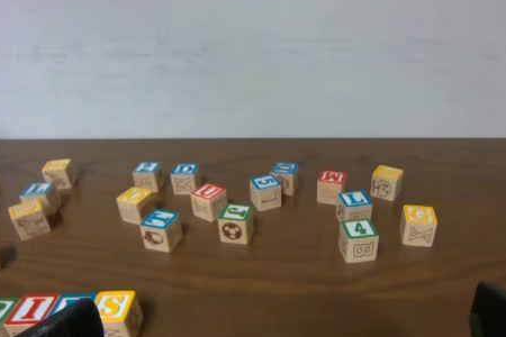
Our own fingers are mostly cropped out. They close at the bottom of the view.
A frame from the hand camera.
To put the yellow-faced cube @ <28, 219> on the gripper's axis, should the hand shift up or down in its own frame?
down
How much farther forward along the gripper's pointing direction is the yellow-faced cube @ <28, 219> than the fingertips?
about 10.6 in
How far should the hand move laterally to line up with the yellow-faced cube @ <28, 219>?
left by 10.6 in
